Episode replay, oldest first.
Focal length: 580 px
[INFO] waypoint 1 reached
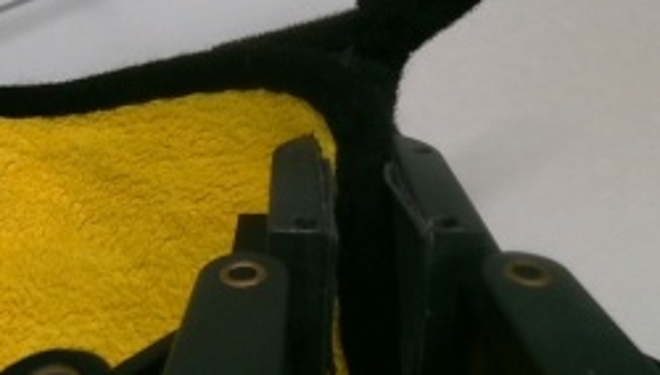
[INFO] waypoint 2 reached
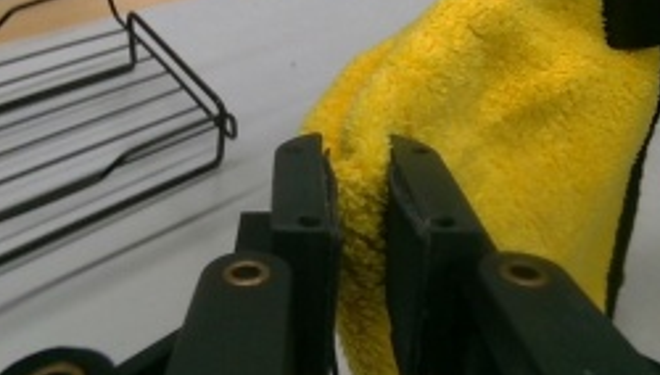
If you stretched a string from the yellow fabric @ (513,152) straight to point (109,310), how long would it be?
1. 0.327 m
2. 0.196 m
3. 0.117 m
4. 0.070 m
2
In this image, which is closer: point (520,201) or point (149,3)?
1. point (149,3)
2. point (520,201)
2
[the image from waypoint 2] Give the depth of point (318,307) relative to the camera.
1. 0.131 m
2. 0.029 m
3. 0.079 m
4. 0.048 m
3
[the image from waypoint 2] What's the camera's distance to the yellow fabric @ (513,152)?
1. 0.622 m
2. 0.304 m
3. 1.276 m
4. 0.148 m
4
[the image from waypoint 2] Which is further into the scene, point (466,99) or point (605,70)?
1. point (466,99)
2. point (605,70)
2
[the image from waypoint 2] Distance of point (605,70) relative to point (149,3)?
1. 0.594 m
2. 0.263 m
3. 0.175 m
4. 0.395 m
4
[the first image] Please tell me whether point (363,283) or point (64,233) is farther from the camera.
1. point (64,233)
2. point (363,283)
1
